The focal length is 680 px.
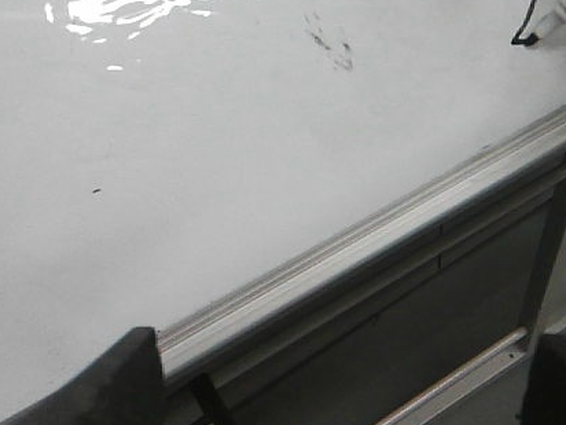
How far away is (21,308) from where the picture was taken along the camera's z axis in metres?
0.275

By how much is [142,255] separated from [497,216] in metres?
0.262

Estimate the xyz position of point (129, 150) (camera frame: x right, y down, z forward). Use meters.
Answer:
(-0.060, -0.024, 0.273)

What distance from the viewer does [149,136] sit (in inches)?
10.79

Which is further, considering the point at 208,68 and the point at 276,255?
the point at 276,255

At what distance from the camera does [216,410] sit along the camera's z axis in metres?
0.430

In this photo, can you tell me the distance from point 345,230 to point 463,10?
11.6 cm

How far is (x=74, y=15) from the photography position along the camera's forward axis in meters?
0.255

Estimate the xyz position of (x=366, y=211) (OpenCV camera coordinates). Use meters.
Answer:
(0.039, -0.001, 0.317)

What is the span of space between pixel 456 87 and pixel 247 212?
0.116 meters

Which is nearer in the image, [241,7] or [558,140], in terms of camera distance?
[241,7]

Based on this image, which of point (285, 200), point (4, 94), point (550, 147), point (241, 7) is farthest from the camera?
point (550, 147)

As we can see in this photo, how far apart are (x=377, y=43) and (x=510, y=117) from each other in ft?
0.274

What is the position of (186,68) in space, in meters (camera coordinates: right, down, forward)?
(-0.038, -0.058, 0.273)

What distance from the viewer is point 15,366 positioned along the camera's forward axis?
0.919 ft

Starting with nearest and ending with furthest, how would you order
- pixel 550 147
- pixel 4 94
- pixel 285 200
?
pixel 4 94, pixel 285 200, pixel 550 147

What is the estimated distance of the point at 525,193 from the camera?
1.476 feet

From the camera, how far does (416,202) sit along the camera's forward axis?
1.053ft

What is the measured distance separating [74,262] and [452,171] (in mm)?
176

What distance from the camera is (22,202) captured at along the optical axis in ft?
0.869

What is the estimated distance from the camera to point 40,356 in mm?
282

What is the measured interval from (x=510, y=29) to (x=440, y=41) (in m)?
0.039

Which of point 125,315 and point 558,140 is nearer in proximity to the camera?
point 125,315
